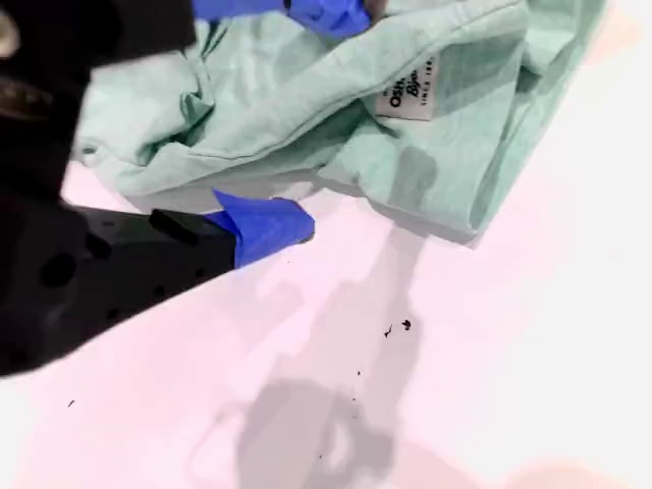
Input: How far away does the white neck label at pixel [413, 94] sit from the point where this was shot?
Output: The distance between the lens and the white neck label at pixel [413, 94] is 113 mm.
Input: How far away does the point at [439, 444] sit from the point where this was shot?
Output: The distance between the lens and the point at [439, 444] is 113 mm.
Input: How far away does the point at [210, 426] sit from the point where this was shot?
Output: The distance between the lens and the point at [210, 426] is 148 mm.
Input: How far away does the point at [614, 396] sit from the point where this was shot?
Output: The distance between the lens and the point at [614, 396] is 99 mm.
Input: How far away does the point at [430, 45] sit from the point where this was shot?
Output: The distance between the lens and the point at [430, 45] is 98 mm.
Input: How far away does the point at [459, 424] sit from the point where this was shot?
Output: The distance between the lens and the point at [459, 424] is 112 mm.
